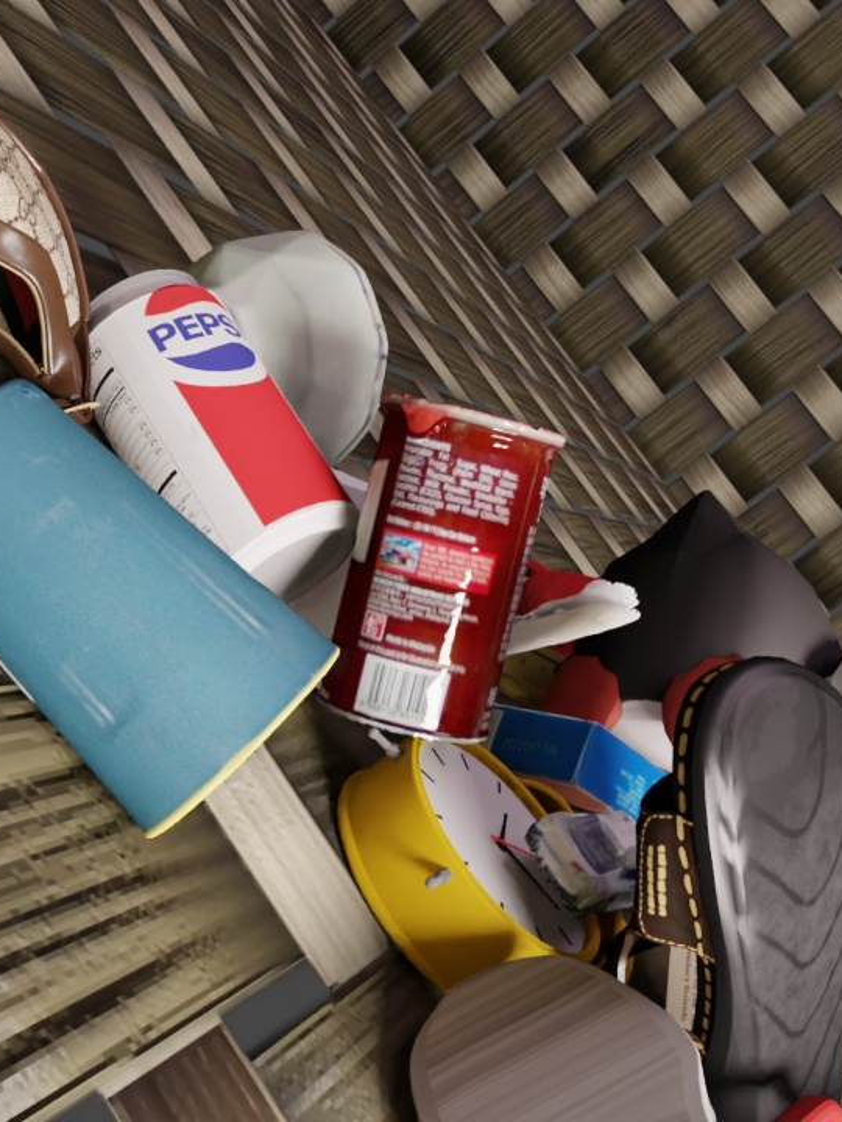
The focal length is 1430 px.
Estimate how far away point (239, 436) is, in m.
0.543
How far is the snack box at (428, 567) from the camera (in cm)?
54.7
